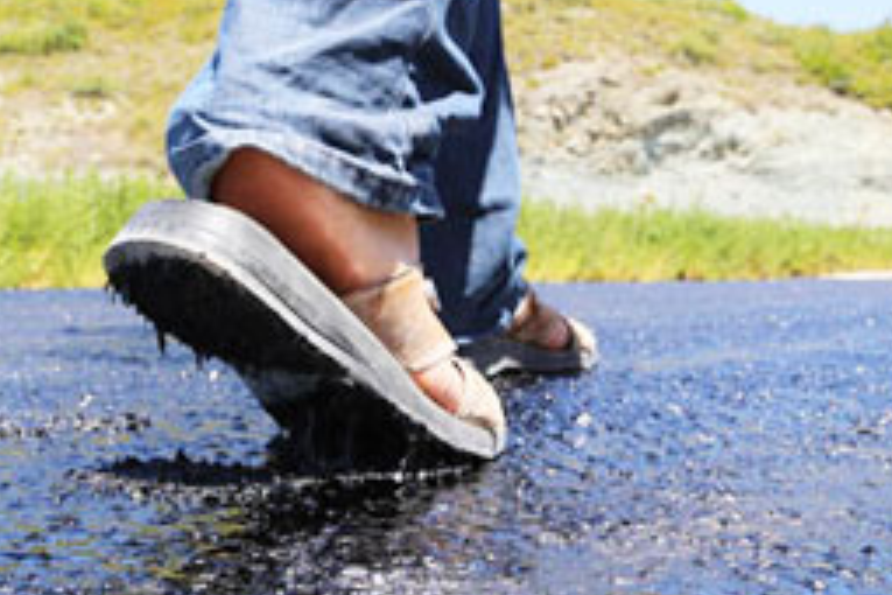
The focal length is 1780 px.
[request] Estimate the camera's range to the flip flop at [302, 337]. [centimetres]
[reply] ~99.9 cm
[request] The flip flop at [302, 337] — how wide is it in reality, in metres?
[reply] ~0.111 m
